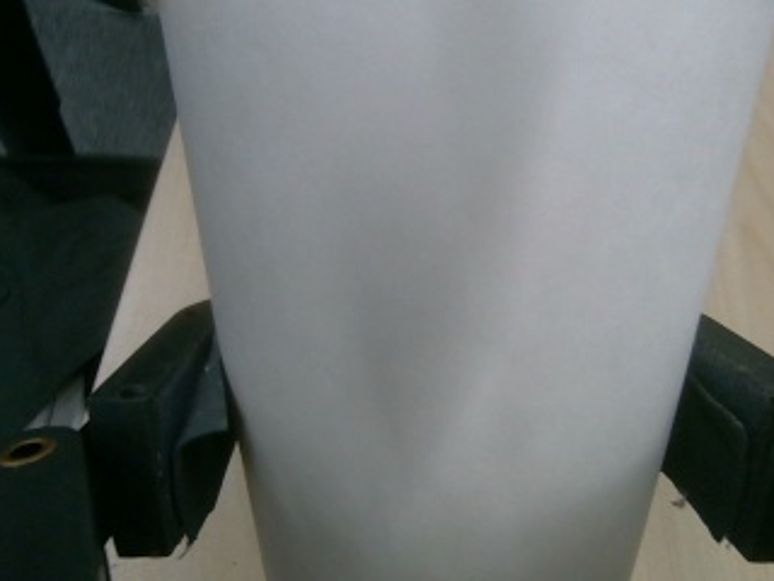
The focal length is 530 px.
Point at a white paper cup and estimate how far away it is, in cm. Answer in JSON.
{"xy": [465, 265], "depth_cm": 4.9}
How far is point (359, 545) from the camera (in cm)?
6.7
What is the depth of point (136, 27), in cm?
99.6
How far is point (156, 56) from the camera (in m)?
0.969
